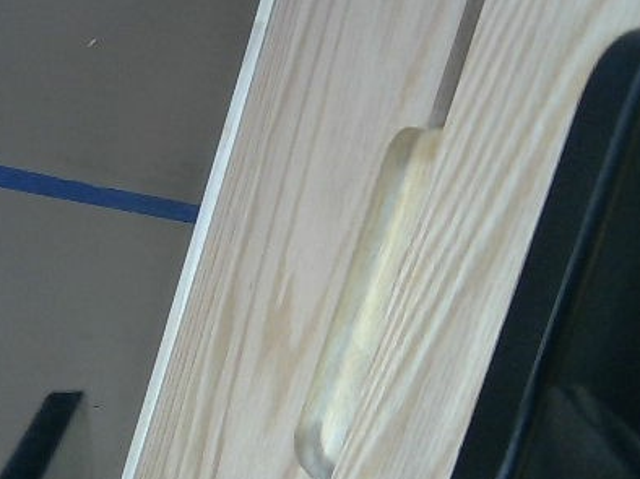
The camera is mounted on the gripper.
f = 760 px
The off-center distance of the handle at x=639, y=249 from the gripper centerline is 65 millimetres right.
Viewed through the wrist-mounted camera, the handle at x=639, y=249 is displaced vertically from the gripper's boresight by 35 millimetres up.
